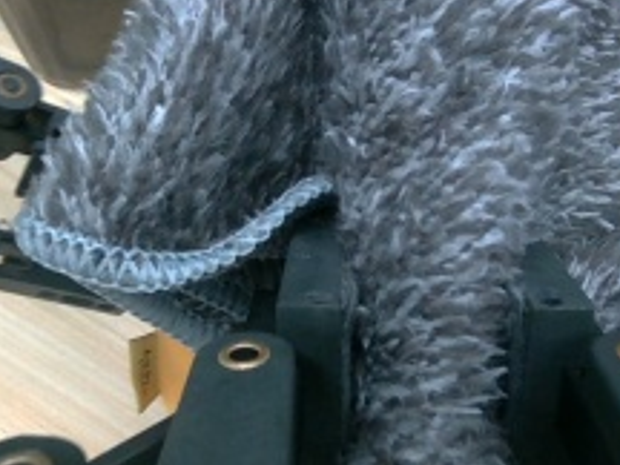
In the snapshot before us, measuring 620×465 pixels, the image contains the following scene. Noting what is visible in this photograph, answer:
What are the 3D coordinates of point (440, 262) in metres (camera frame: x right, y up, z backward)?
(0.016, -0.004, -0.077)

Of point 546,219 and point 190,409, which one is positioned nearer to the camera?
point 190,409

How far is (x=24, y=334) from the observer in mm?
247

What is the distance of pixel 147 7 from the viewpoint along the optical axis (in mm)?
79

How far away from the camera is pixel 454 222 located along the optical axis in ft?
0.252

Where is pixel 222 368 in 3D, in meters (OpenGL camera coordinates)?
(-0.009, -0.015, -0.069)

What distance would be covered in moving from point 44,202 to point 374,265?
42 mm

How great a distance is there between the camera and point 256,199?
92 mm

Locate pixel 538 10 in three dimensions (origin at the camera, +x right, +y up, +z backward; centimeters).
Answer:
(2.8, 2.8, -7.5)

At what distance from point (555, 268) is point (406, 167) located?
0.024 meters

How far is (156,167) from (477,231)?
0.134ft

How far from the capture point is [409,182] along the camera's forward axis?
0.259ft

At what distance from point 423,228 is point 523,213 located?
1.3 cm

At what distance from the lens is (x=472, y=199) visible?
7.7cm

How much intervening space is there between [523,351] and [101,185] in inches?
2.17

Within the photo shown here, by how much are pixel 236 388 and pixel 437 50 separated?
1.82 inches

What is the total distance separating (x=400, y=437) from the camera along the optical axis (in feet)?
0.252

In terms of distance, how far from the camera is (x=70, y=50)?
0.975ft

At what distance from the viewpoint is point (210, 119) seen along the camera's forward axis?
0.265 ft

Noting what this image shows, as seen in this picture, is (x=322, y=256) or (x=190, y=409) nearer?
(x=190, y=409)
